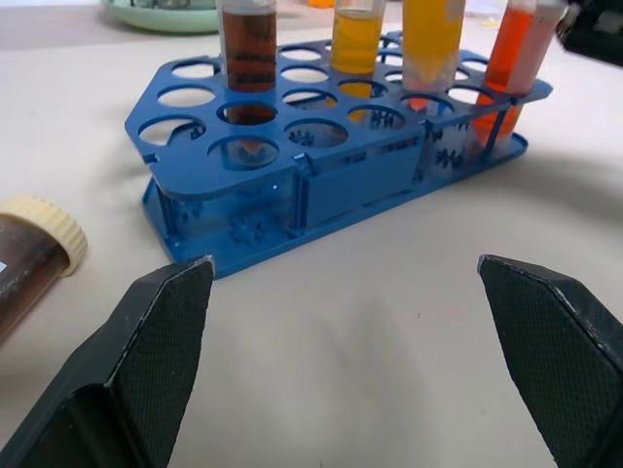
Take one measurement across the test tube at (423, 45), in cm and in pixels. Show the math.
Physical span ≈ 2.9 cm
Edges: (403, 45), (457, 46)
Span in pixels = √((457 − 403)² + (46 − 45)²) = 54 px
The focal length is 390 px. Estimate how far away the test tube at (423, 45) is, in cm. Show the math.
Depth = focal length × physical span / span in pixels = 390 × 2.9 / 54 = 20.9 cm
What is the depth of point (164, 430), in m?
0.069
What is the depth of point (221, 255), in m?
0.167
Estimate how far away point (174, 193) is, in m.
0.135
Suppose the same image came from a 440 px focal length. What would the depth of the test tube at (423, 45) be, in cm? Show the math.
Depth = focal length × physical span / span in pixels = 440 × 2.9 / 54 = 23.6 cm
